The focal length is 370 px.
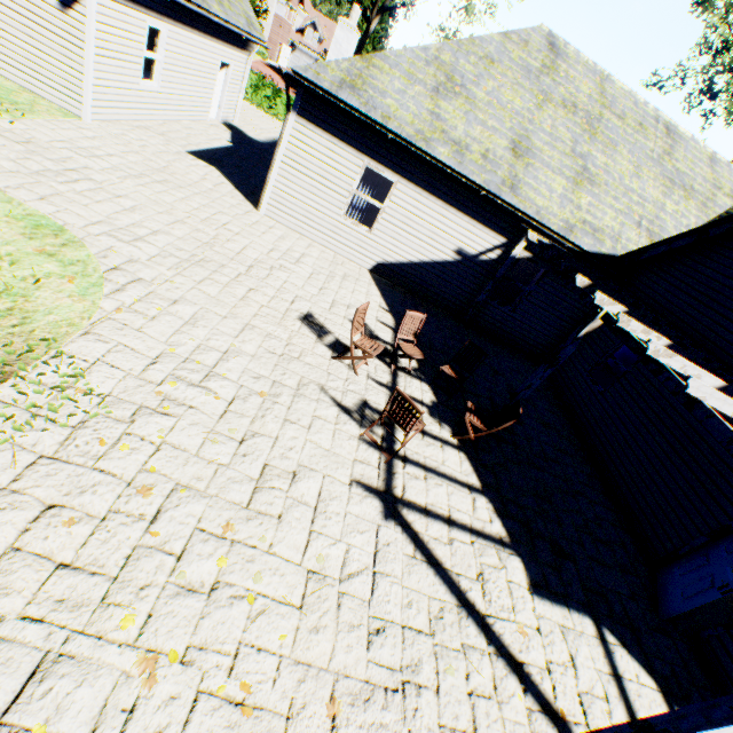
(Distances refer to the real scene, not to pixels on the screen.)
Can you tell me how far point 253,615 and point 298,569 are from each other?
58cm

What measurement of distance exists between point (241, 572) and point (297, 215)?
9383 mm

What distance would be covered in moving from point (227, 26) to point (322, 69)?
7.53m

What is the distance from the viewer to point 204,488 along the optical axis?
3.92 meters

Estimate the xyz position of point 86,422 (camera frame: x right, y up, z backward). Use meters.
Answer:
(-2.95, -0.59, -3.86)

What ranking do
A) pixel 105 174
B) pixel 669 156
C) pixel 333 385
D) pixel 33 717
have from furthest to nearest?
1. pixel 669 156
2. pixel 105 174
3. pixel 333 385
4. pixel 33 717

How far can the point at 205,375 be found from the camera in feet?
16.7

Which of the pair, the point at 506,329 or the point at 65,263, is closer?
the point at 65,263

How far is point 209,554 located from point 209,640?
0.69 metres

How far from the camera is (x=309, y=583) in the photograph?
3703 mm

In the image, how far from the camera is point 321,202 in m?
10.2

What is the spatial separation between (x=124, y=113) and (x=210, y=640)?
1365cm

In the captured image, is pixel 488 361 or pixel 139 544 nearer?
pixel 139 544

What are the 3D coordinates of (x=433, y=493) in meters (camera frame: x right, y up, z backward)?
(1.00, -1.88, -5.45)

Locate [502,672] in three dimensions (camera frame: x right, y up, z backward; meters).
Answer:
(1.46, -3.29, -3.94)

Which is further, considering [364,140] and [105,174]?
[364,140]

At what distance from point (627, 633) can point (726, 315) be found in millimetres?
6392

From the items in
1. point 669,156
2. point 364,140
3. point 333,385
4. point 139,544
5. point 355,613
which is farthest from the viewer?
point 669,156

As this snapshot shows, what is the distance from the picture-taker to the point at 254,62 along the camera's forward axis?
139 ft

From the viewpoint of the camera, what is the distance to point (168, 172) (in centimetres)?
964

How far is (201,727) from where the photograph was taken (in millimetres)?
2631

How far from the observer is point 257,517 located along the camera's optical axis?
3.96 meters

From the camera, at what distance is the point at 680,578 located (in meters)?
5.97
